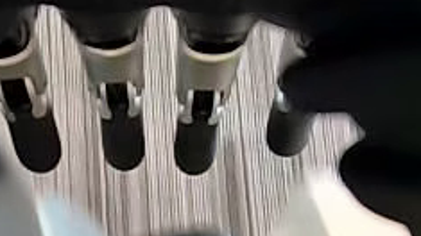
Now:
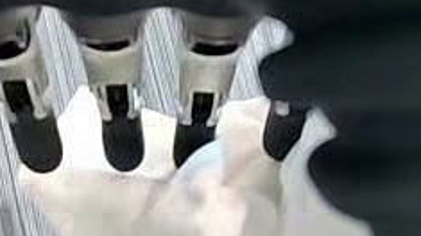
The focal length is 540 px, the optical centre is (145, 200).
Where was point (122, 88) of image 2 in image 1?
on the gripper
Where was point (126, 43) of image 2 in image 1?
on the gripper
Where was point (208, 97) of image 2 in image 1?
on the gripper
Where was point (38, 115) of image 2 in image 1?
on the gripper
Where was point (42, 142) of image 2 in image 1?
on the gripper
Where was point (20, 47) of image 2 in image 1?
on the gripper
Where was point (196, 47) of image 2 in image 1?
on the gripper
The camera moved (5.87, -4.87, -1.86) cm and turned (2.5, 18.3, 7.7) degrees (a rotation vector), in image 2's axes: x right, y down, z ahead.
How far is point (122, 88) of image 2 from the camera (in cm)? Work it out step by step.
Same point in image 1: it moves with the camera, so can't triangulate
Estimated depth ≈ 16.0 cm
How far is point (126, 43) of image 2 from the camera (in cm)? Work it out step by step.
Same point in image 1: it moves with the camera, so can't triangulate
Estimated depth ≈ 14.2 cm
